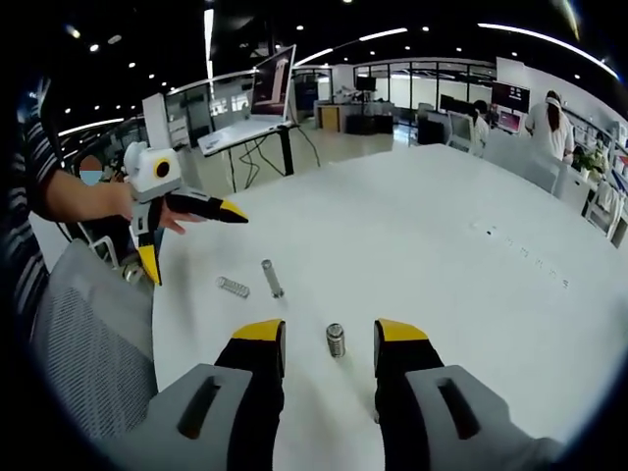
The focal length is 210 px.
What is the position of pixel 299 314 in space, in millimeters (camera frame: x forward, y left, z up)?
(232, 28, -99)

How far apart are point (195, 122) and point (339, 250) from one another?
551.9cm

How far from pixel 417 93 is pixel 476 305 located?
5804mm

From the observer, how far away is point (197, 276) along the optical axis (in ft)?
0.950

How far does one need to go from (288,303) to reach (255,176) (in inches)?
100.55

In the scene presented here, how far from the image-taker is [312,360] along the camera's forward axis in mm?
184

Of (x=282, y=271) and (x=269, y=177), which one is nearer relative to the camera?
(x=282, y=271)

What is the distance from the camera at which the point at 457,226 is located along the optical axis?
0.344 m

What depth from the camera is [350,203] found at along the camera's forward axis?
17.08 inches

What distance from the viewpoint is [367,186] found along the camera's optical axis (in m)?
0.495

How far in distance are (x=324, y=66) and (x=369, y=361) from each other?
6362mm

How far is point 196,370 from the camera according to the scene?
5.4 centimetres

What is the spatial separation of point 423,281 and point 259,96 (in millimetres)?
777

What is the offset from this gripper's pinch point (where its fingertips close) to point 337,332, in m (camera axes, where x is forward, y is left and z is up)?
(0.030, -0.007, -0.021)

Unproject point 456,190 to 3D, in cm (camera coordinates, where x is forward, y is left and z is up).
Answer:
(46.5, -35.7, 10.8)

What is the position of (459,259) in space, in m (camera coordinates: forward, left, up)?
(0.275, -0.216, -0.045)

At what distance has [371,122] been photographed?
4358 mm

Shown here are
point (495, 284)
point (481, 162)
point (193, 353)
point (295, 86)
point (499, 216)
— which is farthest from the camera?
point (295, 86)

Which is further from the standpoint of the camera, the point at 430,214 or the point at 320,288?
the point at 430,214

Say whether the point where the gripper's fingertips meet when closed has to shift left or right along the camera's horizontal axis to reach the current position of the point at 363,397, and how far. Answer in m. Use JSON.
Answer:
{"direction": "right", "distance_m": 0.034}

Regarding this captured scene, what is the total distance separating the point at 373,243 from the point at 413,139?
4717 millimetres

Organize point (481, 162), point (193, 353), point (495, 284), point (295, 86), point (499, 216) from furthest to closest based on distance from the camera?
point (295, 86), point (481, 162), point (499, 216), point (495, 284), point (193, 353)

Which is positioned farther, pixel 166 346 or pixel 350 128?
pixel 350 128

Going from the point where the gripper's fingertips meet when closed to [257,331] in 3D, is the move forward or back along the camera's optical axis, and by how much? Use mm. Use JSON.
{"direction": "back", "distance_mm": 36}

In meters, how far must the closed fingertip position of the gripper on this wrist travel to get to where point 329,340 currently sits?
0.049

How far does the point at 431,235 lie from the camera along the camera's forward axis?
1.080 feet

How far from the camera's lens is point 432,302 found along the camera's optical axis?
0.735ft
